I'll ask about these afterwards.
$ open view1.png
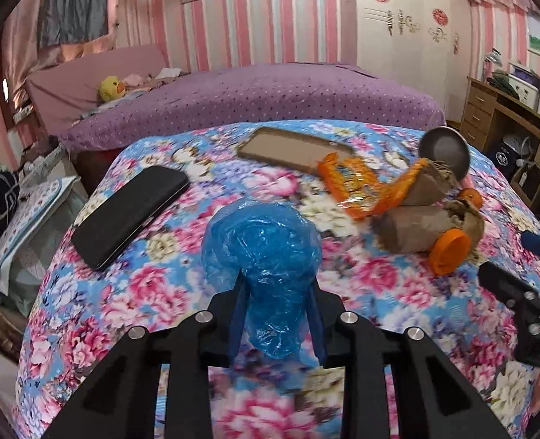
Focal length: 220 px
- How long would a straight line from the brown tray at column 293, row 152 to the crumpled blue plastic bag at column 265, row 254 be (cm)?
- About 20.4 cm
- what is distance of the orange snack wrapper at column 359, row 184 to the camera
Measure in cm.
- About 22.5 cm
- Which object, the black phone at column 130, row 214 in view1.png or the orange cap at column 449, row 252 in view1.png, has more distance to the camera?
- The black phone
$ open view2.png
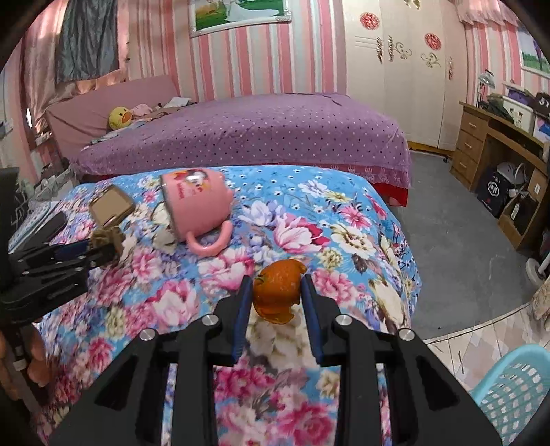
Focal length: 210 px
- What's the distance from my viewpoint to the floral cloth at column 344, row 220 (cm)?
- About 22.6 cm
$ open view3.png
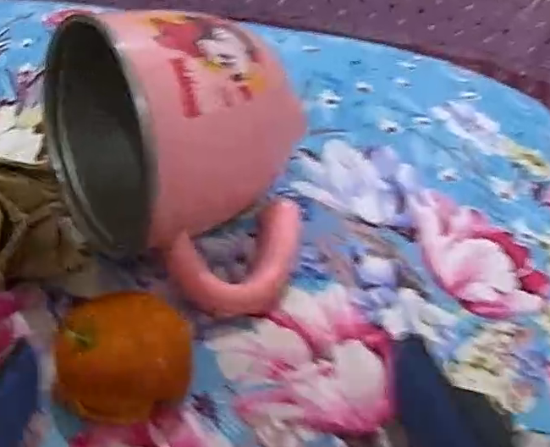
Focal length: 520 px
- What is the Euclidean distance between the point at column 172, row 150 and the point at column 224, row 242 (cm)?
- About 5.6 cm
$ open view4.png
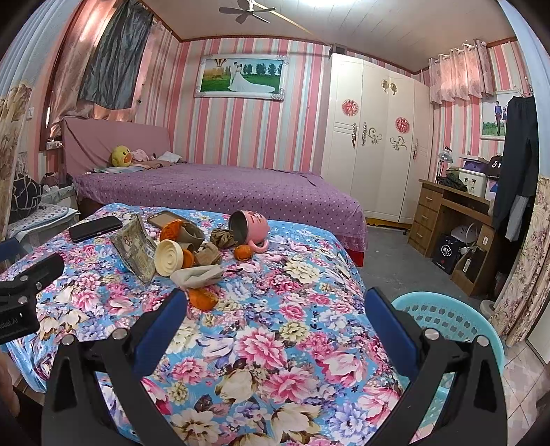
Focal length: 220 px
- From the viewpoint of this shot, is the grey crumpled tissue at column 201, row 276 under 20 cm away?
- No
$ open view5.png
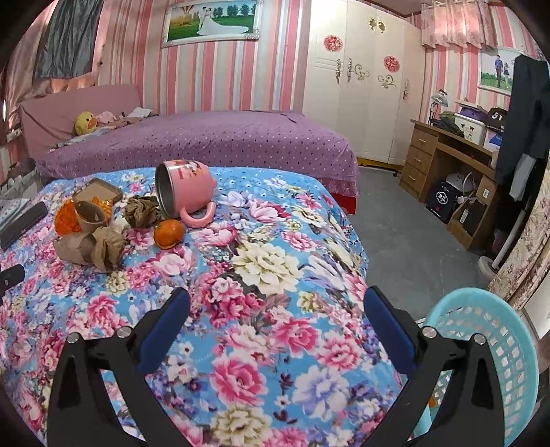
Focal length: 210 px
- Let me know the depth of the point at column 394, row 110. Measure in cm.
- About 198.5 cm
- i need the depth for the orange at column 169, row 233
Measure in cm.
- About 21.2 cm
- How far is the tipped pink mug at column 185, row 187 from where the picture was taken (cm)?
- About 23.9 cm
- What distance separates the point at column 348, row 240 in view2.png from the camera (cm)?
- About 20.4 cm
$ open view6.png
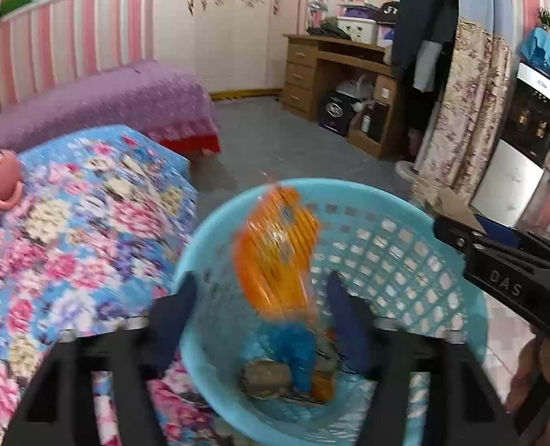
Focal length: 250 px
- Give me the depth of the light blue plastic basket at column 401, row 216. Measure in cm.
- About 24.2 cm
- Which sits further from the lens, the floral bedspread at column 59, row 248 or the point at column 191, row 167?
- The point at column 191, row 167
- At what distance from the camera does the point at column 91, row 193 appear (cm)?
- About 20.5 cm
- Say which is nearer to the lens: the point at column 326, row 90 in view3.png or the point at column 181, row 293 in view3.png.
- The point at column 181, row 293 in view3.png
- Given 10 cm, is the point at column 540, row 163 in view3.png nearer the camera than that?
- No
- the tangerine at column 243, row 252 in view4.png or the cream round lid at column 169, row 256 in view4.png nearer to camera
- The cream round lid
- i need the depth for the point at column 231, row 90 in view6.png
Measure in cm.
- About 227.8 cm
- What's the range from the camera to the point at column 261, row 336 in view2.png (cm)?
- About 13.5 cm
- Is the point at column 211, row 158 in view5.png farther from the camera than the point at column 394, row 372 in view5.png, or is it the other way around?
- The point at column 211, row 158 in view5.png
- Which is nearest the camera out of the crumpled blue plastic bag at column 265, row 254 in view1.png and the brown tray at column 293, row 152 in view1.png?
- The crumpled blue plastic bag
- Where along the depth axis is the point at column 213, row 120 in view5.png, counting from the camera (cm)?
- About 126.0 cm
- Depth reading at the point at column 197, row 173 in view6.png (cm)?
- About 118.7 cm
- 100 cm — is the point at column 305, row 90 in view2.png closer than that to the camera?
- No
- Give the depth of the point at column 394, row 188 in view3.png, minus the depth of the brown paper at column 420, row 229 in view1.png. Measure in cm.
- 6.4 cm
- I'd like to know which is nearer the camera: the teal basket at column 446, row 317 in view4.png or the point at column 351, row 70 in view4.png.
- The teal basket at column 446, row 317 in view4.png
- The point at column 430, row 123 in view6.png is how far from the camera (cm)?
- About 117.3 cm
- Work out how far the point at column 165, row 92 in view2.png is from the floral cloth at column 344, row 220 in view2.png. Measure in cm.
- About 298.3 cm
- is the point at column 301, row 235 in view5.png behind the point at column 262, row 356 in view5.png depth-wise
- Yes
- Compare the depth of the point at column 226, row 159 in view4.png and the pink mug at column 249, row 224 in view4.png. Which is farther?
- The point at column 226, row 159 in view4.png
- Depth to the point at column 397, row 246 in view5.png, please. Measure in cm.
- About 109.0 cm
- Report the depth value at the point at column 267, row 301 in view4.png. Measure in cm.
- About 29.6 cm
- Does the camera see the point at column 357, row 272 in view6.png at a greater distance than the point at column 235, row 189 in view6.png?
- No
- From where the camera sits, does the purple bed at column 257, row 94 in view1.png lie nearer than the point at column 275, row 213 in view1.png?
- No
